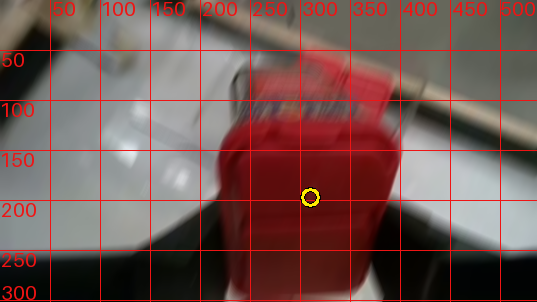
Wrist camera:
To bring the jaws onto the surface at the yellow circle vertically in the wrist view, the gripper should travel 1.9 cm up.
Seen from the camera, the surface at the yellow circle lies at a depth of 7.2 cm.
